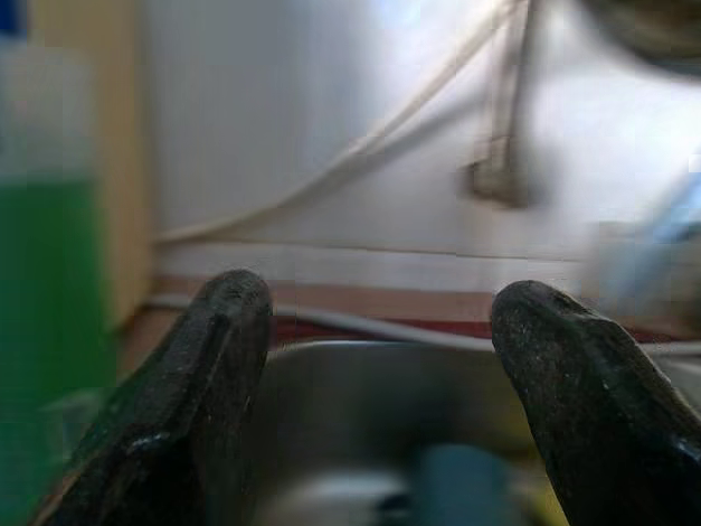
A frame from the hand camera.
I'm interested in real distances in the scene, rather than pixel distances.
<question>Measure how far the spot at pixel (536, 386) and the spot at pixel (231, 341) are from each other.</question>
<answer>57 millimeters</answer>
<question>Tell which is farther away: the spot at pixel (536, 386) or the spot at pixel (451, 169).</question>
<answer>the spot at pixel (451, 169)</answer>
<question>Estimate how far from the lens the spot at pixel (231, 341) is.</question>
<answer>73 millimeters</answer>
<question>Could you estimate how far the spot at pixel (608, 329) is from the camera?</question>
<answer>73 millimeters</answer>
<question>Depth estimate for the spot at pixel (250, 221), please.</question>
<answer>394 millimeters</answer>
